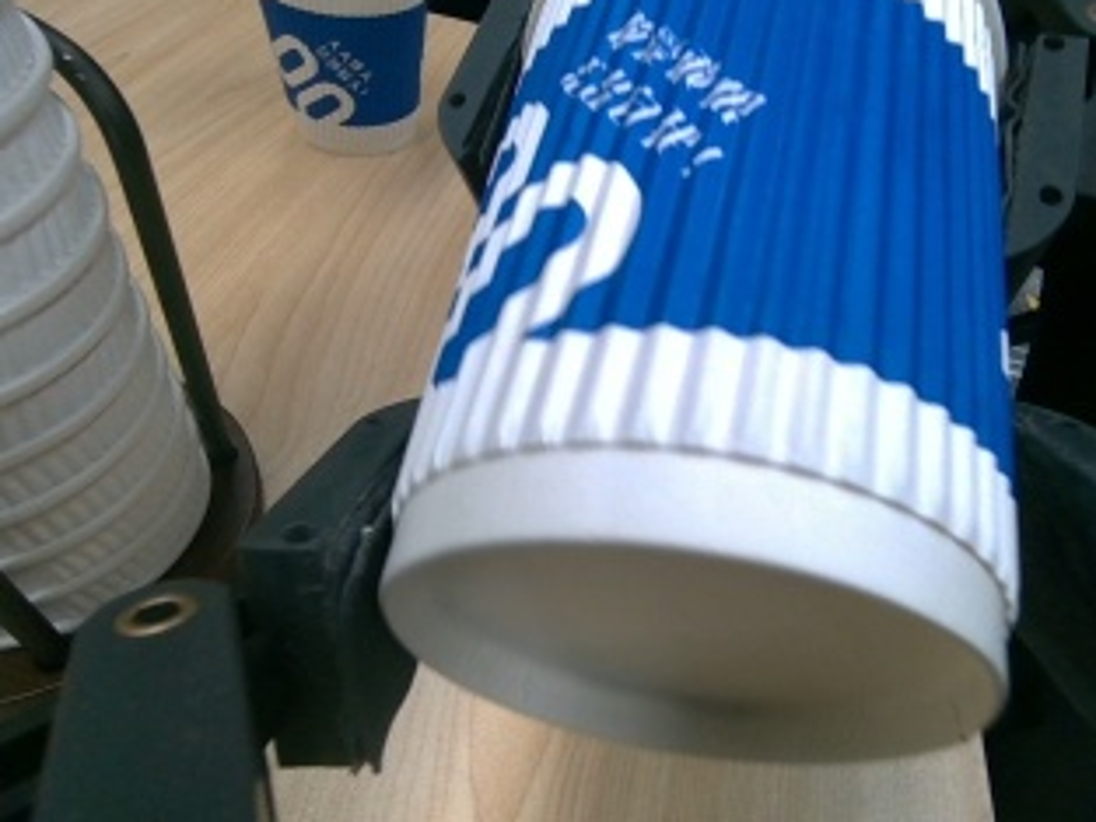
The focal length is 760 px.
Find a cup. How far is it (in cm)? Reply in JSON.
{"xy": [344, 26], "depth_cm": 31.7}
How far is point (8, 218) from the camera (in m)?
0.124
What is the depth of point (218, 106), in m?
0.371
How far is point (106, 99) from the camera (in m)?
0.145
